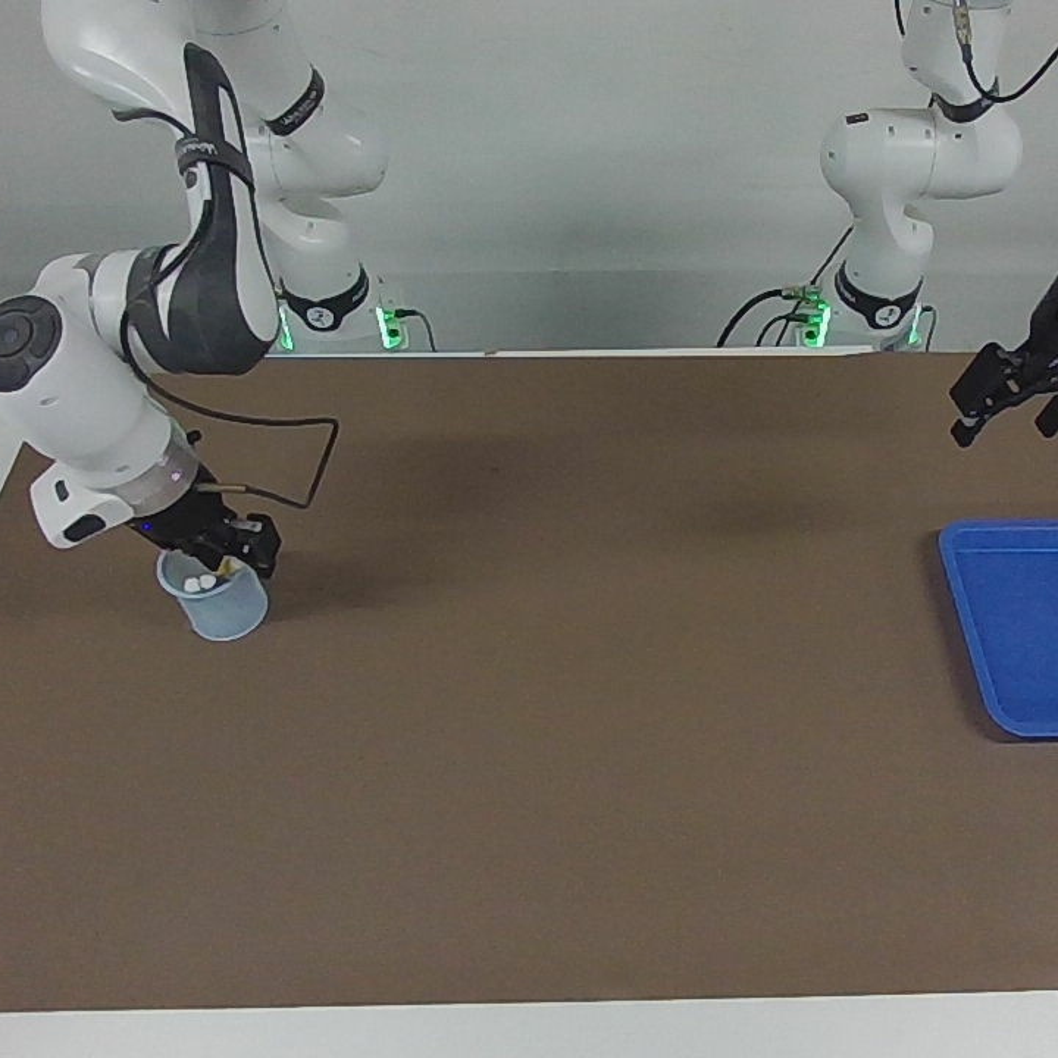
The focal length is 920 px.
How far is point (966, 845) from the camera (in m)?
0.870
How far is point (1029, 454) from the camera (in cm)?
114.4
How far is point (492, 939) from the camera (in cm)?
81.7
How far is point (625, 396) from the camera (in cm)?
120.2
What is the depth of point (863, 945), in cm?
81.7
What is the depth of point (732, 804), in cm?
89.1
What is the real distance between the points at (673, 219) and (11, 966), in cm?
156.6
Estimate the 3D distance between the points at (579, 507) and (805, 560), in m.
0.273
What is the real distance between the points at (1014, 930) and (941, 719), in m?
0.207
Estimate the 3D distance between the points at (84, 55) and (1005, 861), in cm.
103.0
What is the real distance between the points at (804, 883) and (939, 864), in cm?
13.1
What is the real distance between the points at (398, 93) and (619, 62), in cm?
38.5
